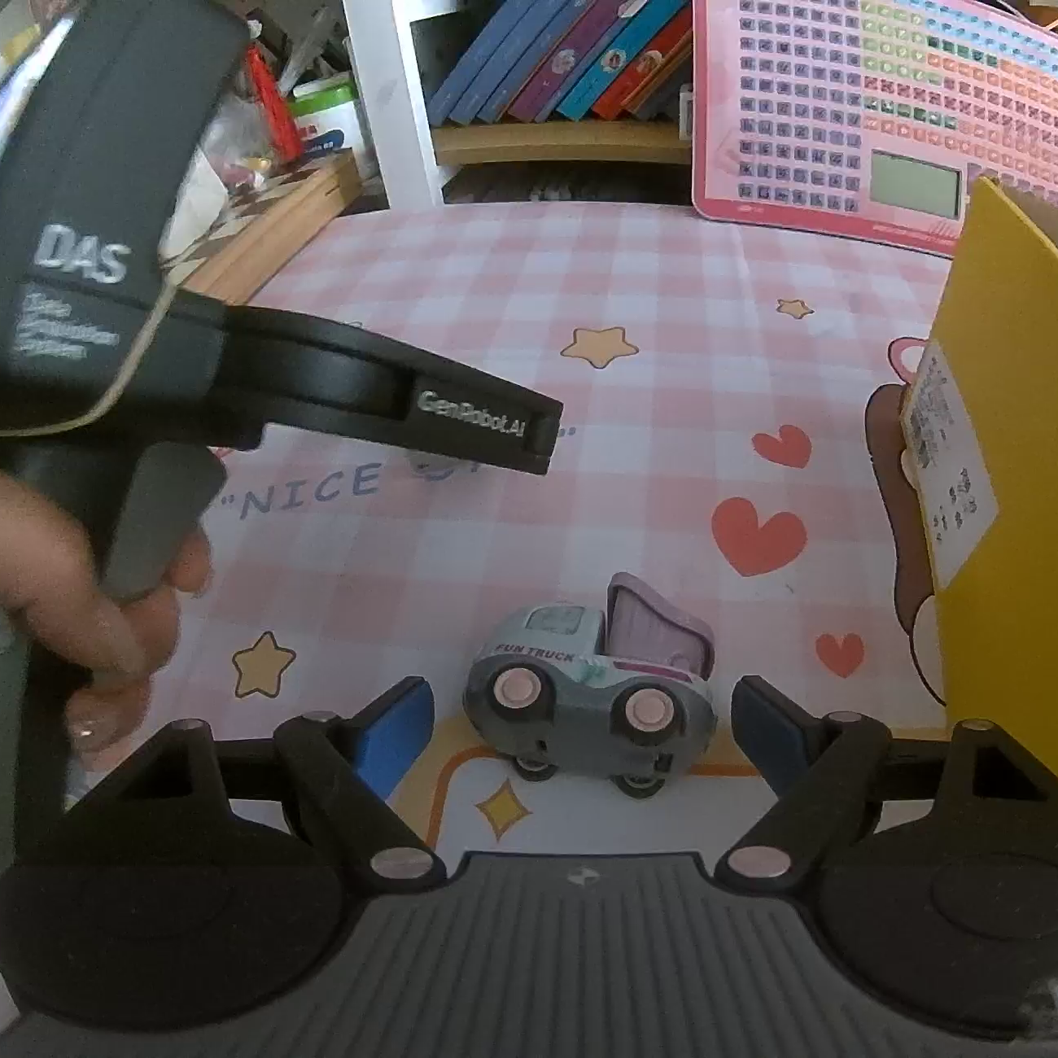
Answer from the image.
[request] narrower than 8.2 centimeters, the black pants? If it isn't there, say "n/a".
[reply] n/a
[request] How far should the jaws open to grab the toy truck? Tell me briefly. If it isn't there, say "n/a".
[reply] Looks like 5.8 centimeters.
